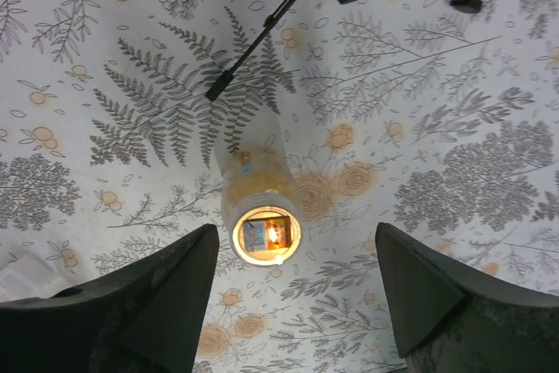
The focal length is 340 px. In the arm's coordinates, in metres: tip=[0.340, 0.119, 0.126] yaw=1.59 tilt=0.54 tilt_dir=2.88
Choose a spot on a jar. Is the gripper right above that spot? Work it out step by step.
Jar: at (262, 201)
Spot straight below the gripper: (288, 206)
Gap right in the picture ≈ -0.013 m
Gap up in the picture ≈ 0.002 m
Picture right, in the arm's axes = (cos(yaw), sin(yaw)) = (cos(1.59), sin(1.59)) = (-0.019, 1.000)
Picture up, in the arm's axes = (-sin(yaw), cos(yaw)) = (-1.000, -0.019)
Move = gap right × picture right + gap up × picture up = -0.013 × (-0.019, 1.000) + 0.002 × (-1.000, -0.019) = (-0.002, -0.013) m
Target = tip + move = (0.340, 0.119) + (-0.002, -0.013) = (0.338, 0.106) m
Distance to move = √((-0.002)² + (-0.013)²) = 0.013 m
Lined up (within 0.02 m)? 0.013 < 0.02, so yes
